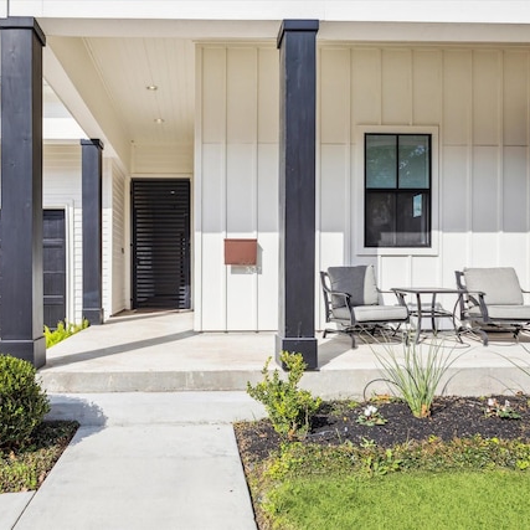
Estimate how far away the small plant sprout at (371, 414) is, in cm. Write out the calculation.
Opposite edges: (356, 421), (387, 421)
Real size ≈ 20.3 cm
Apparent size = 387 − 356 = 31 px
Focal length ≈ 460 px
Depth = focal length × real size ÷ apparent size = 460 × 20.3 ÷ 31 = 301.2 cm
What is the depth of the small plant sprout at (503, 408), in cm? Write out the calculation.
Opposite edges: (484, 411), (521, 417)
Real size ≈ 25.5 cm
Apparent size = √((521 − 484)² + (417 − 411)²) = 37 px
Depth = focal length × real size ÷ apparent size = 460 × 25.5 ÷ 37 = 317.0 cm
